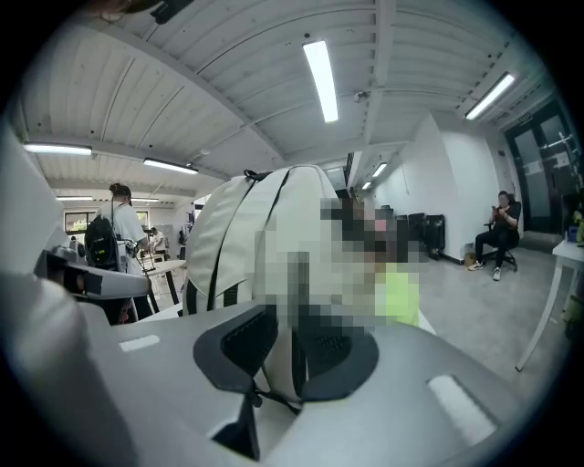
Q: How far does the point at (337, 150) lie from the point of view of this shot?
A: Roughly 294 cm.
Q: Need the farther of the point at (235, 300) and the point at (353, 147) from the camera.
A: The point at (353, 147).
Q: Give me the depth of the point at (185, 290).
A: Roughly 18 cm.
Q: The point at (198, 115) or the point at (343, 141): which one is nearer the camera?
A: The point at (198, 115).
Q: In this photo, does the point at (299, 133) lie less than 400 cm from the point the shot was taken from? Return a boolean.
A: True
